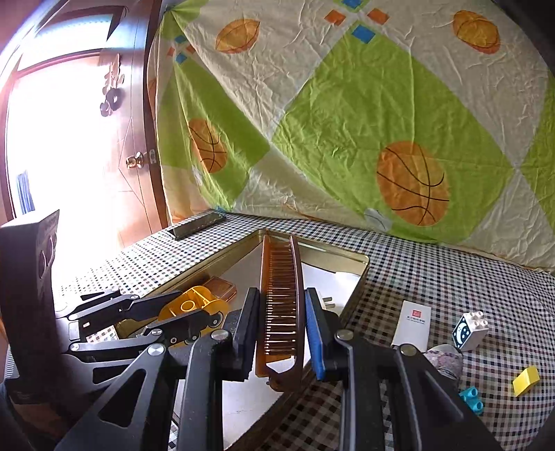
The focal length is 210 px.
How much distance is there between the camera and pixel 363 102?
0.311 meters

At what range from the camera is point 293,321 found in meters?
0.106

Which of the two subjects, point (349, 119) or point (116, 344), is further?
point (349, 119)

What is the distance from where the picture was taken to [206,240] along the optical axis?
0.457 m

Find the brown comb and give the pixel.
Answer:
[281,305]

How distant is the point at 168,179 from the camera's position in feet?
2.059

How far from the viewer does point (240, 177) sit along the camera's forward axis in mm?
531

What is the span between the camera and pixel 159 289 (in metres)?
0.228

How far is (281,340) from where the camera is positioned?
10.0 cm

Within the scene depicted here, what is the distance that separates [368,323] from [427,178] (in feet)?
0.919

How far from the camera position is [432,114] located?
256 millimetres

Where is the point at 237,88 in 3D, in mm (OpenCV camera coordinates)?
(-102, -358, 409)

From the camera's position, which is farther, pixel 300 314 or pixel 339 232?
pixel 339 232

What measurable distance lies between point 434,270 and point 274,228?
1.174 feet

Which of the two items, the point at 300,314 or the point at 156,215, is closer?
the point at 300,314

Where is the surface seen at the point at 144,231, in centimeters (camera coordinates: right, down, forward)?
(-62.4, -3.6, 84.3)

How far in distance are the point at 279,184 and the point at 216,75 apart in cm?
34.5

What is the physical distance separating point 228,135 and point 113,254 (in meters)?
0.422
